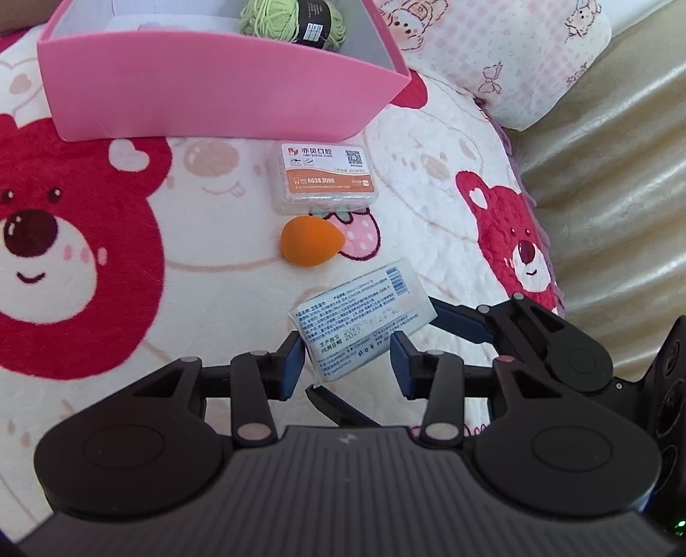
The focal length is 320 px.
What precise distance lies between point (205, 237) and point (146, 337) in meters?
0.086

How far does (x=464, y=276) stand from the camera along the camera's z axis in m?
0.337

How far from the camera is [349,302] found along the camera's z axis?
6.03 inches

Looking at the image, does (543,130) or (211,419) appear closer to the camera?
(211,419)

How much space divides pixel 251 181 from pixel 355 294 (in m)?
0.154

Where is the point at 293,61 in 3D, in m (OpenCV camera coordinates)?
(-0.035, -0.137, 0.183)

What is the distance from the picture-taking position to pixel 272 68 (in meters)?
0.185

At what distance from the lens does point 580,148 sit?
62.1 centimetres

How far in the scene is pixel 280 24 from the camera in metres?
0.250

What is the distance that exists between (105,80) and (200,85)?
7.0cm

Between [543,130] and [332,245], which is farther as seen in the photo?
[543,130]

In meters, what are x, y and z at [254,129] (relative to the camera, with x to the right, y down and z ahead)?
(-0.078, -0.116, 0.250)

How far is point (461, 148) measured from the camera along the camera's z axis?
16.49 inches

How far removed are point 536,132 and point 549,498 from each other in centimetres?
89.0

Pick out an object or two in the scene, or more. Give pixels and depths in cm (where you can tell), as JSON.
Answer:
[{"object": "wet-wipe packet", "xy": [362, 317], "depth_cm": 15.3}, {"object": "pink box", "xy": [215, 87], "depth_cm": 18.7}, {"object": "orange sponge", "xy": [311, 241], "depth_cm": 23.4}, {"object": "bear-print blanket", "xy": [129, 266], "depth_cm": 18.5}, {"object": "clear floss-pick case", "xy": [325, 178]}]

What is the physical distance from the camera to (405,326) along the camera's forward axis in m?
0.165

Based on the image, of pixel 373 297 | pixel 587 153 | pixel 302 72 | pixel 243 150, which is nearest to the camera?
pixel 373 297

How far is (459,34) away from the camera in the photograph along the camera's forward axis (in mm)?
378
